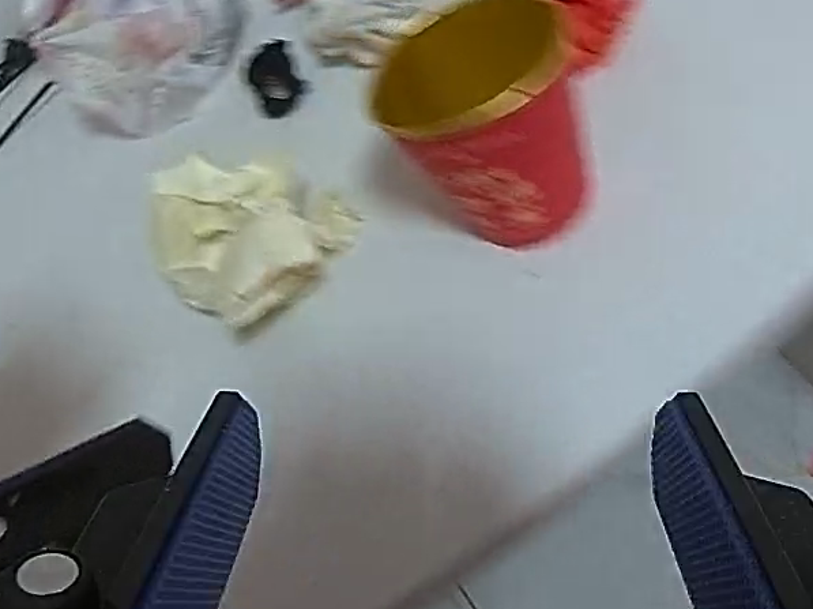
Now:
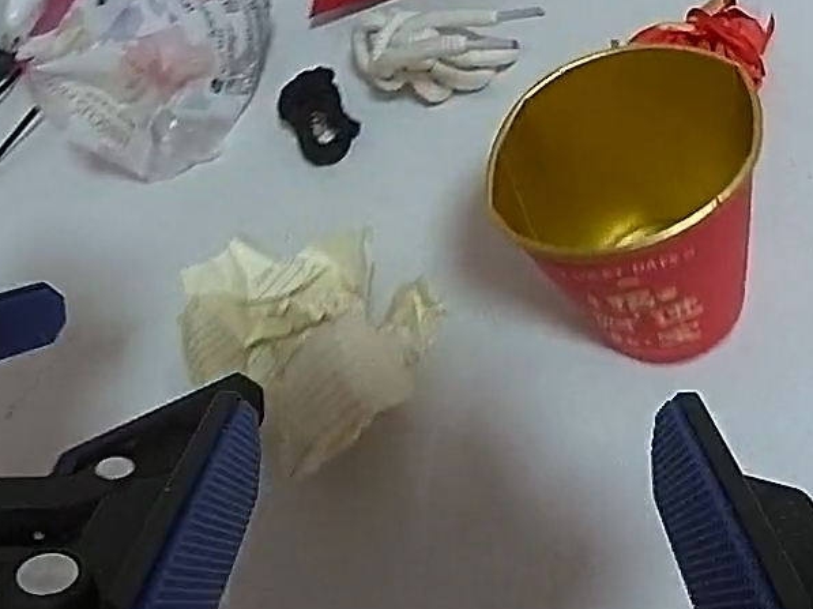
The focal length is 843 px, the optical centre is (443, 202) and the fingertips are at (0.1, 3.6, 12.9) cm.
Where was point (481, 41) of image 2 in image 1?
[398, 11]
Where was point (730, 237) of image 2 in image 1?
[557, 132]
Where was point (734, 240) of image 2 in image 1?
[563, 136]
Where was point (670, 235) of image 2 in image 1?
[490, 120]
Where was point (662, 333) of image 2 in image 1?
[506, 211]
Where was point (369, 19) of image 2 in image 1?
[318, 2]
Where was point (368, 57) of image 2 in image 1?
[313, 29]
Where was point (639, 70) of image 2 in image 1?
[486, 12]
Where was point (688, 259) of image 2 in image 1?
[514, 144]
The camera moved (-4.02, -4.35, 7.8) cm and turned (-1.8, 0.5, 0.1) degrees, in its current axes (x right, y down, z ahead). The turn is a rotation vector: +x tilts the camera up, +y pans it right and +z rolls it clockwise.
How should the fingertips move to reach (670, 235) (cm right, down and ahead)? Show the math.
Match in image 1: (490, 120)
Lens distortion: small
Without the rotation = (490, 120) rotated by (1.8, -0.5, -0.1) degrees = (483, 93)
Shift in x = 483 − 670 = -187 px
Pixels from centre = 483 − 443 = 40 px
Depth = (focal length × move right − pixels from centre × move ahead) ÷ shift = (843 × (-4.02) − 40 × 7.8) ÷ (-187) = (-3388.86 − 312) ÷ (-187) = -3700.86 ÷ (-187) = 19.8 cm
Right of the camera ≈ 5.5 cm
Down from the camera ≈ 0.8 cm
From the fingertips = (right, down, depth) − fingertips = (5.5, 0.8, 19.8) − (0.1, 3.6, 12.9) = (5.4, -2.8, 6.9) cm
Between the fingers? no
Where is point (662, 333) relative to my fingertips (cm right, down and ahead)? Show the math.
Match in image 1: (506, 211)
Lens distortion: small
Without the rotation = (506, 211) rotated by (1.8, -0.5, -0.1) degrees = (499, 184)
Shift in x = 499 − 662 = -163 px
Pixels from centre = 499 − 443 = 56 px
Depth = (focal length × move right − pixels from centre × move ahead) ÷ shift = (843 × (-4.02) − 56 × 7.8) ÷ (-163) = (-3388.86 − 436.8) ÷ (-163) = -3825.66 ÷ (-163) = 23.5 cm
Right of the camera ≈ 6.3 cm
Down from the camera ≈ 3.8 cm
From the fingertips = (right, down, depth) − fingertips = (6.3, 3.8, 23.5) − (0.1, 3.6, 12.9) = (6.2, 0.2, 10.6) cm
Between the fingers? no
